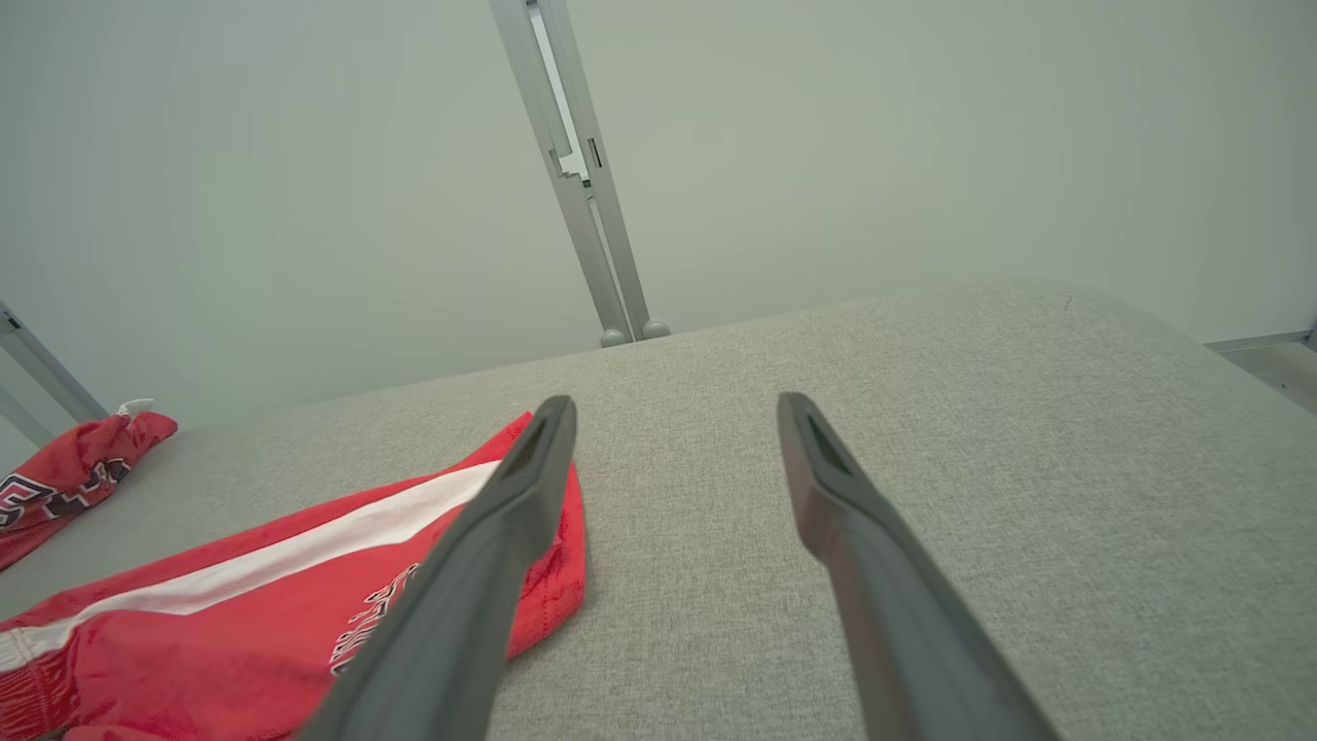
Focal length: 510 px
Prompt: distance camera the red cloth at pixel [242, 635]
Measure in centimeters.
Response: 23.0

